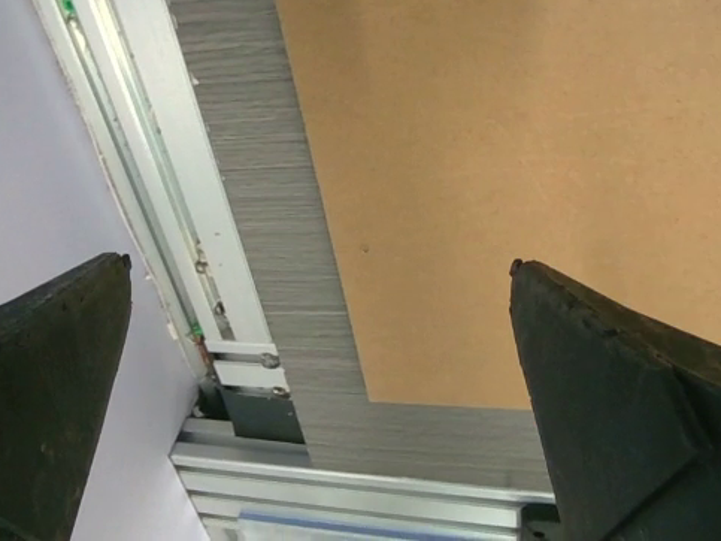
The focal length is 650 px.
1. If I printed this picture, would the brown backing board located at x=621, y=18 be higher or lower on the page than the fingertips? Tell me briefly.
In the picture, the brown backing board located at x=621, y=18 appears higher than the fingertips.
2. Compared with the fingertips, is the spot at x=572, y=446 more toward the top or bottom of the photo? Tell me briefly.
The spot at x=572, y=446 is closer to the bottom edge than the fingertips.
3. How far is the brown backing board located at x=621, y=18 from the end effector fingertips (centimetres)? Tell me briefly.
approx 12.1 centimeters
